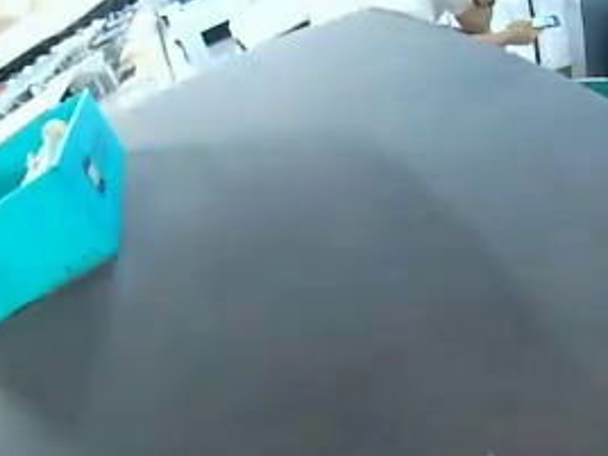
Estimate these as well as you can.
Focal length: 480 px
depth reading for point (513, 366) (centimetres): 29
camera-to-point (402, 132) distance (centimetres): 57
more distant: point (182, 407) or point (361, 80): point (361, 80)
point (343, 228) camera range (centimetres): 45
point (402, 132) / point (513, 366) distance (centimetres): 34
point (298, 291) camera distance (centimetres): 40
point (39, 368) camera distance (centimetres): 43
